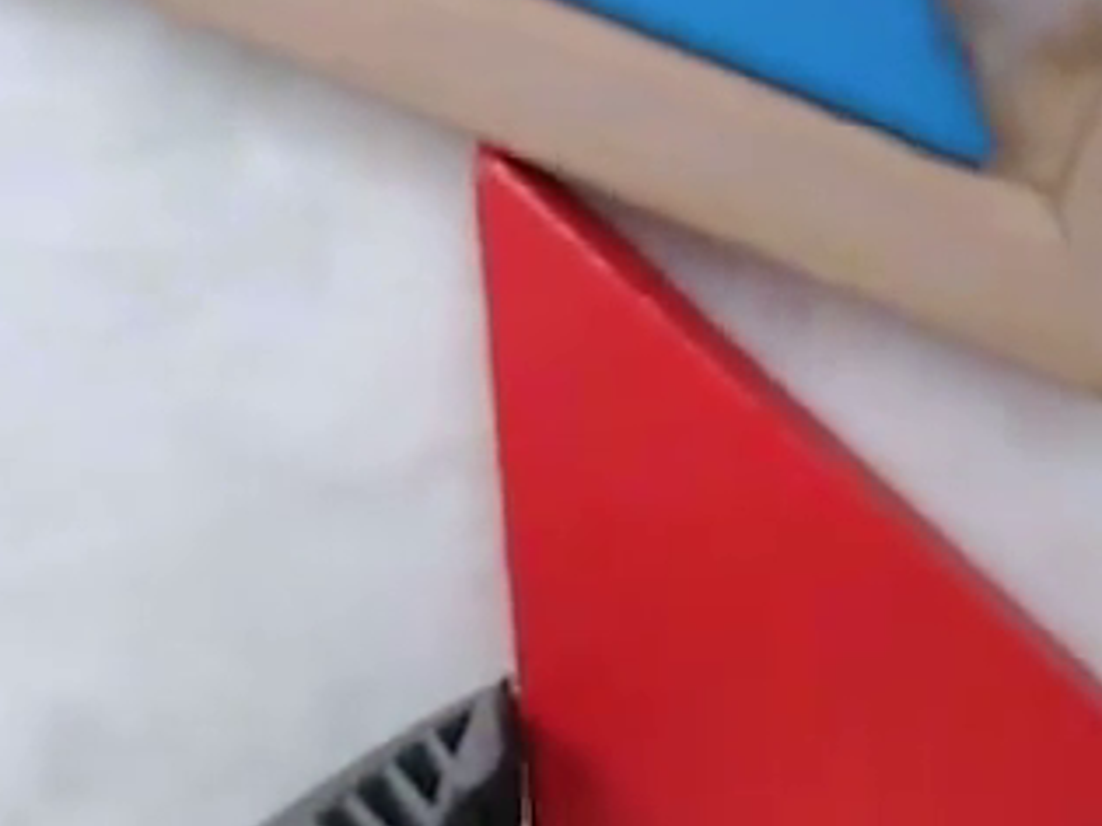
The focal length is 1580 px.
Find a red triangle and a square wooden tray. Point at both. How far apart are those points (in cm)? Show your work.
Red triangle: pixel (834, 792), depth ~ 11.8 cm
Square wooden tray: pixel (1051, 267), depth ~ 9.8 cm
Gap in the image plane ~ 3.8 cm
Depth gap = 11.8 - 9.8 = 2.0 cm
Straight-line distance = sqrt(gap in the image plane**2 + depth gap**2) = sqrt(3.8**2 + 2.0**2) = 4.3 cm
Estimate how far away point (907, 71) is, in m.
0.10
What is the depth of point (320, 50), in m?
0.10
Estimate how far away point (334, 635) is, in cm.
12.8
